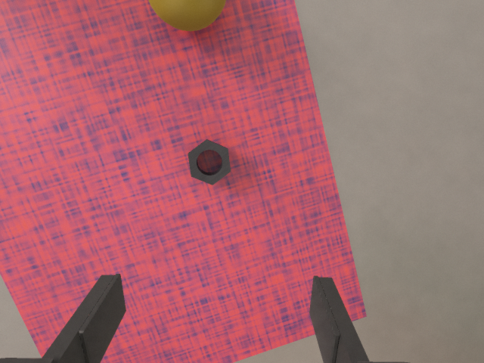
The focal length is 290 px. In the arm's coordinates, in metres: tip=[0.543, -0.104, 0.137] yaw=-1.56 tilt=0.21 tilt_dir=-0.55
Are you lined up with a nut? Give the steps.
Nut: pixel (209, 175)
Going straight down, the gripper lands at: (213, 212)
Gap right in the picture: about -0.003 m
Gap up in the picture: about 0.035 m
Picture right, in the arm's axes = (cos(yaw), sin(yaw)) = (cos(-1.56), sin(-1.56)) = (0.011, -1.000)
Picture up, in the arm's axes = (-sin(yaw), cos(yaw)) = (1.000, 0.011)
Move = gap right * picture right + gap up * picture up = -0.003 * (0.011, -1.000) + 0.035 * (1.000, 0.011) = (0.035, 0.003) m
New position = tip + move = (0.543, -0.104) + (0.035, 0.003) = (0.578, -0.101) m
Distance to move = sqrt(0.035^2 + 0.003^2) = 0.035 m
Lined up (within 0.02 m)? 0.035 >= 0.02, so no
